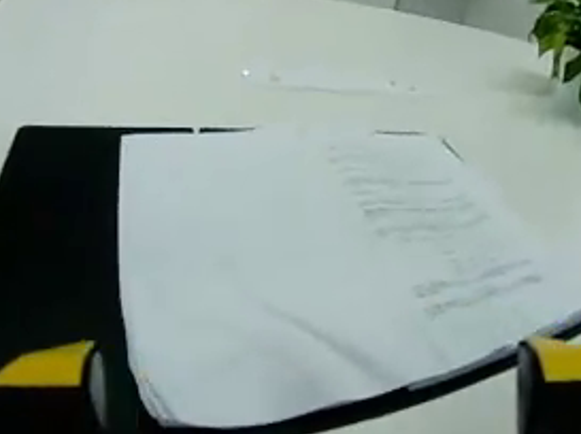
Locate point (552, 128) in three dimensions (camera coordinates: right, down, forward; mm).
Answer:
(462, -141, 682)

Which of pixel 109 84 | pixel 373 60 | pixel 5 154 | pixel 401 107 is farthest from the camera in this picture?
pixel 373 60

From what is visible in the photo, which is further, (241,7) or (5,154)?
(241,7)

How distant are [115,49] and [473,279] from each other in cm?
53.8

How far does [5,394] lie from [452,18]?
3716mm

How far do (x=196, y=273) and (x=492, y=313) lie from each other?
0.215 metres

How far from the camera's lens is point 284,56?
66.7 cm

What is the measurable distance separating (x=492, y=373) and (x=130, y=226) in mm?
278

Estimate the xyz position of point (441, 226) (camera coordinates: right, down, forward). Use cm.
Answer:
(13.3, 1.1, 38.1)

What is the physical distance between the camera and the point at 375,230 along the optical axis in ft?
1.181

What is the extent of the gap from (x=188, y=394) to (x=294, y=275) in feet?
0.382

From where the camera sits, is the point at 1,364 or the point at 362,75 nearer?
the point at 1,364

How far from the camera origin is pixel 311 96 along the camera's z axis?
0.565m

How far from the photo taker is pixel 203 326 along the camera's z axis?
0.266m

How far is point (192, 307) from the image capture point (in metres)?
0.275

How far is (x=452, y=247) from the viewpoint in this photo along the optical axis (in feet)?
1.175

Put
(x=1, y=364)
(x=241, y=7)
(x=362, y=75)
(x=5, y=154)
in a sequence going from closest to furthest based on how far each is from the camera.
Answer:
1. (x=1, y=364)
2. (x=5, y=154)
3. (x=362, y=75)
4. (x=241, y=7)

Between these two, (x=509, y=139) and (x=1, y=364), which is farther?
(x=509, y=139)

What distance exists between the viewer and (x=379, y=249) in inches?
13.54

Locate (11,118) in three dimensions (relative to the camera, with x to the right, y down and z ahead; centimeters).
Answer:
(-28.9, -9.0, 38.9)

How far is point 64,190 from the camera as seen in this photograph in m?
0.332

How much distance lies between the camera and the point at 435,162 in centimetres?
47.1

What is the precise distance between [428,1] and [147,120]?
3.546 meters
